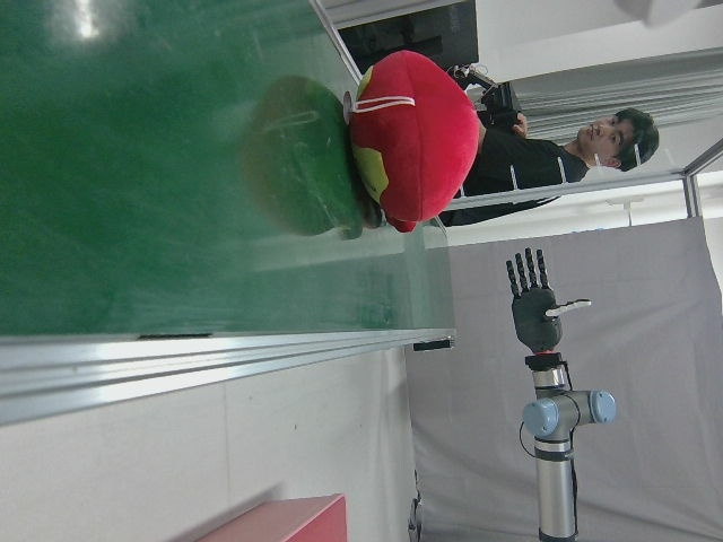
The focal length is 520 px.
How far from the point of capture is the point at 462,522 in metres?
1.654

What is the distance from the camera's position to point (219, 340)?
207 mm

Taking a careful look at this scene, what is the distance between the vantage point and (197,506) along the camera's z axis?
1.740ft

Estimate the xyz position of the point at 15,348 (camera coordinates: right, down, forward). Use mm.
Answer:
(-82, 18, 123)

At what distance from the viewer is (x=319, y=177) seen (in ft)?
1.191

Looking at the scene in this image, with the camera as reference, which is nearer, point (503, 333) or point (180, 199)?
point (180, 199)

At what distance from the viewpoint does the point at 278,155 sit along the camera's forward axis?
0.290 m

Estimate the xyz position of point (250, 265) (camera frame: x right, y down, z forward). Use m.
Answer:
(-0.052, -0.003, 0.240)

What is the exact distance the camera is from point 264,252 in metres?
0.258

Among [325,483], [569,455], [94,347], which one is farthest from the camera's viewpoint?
[569,455]

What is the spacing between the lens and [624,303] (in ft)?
5.032

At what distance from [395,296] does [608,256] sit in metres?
1.164

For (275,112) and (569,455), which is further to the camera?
(569,455)

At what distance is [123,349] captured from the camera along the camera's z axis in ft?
0.513

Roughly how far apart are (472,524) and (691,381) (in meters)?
0.782

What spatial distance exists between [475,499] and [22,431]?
1.550 m

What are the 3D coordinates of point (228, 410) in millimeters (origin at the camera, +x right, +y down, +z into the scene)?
(-157, 162, 609)

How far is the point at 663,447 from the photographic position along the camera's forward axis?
1.471 metres

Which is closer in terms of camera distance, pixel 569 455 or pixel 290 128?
pixel 290 128

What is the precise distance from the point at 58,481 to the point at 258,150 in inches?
11.33

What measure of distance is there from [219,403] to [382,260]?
0.248m

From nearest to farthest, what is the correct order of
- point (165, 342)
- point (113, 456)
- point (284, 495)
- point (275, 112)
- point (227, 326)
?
point (165, 342), point (227, 326), point (275, 112), point (113, 456), point (284, 495)

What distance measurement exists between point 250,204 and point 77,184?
108 millimetres
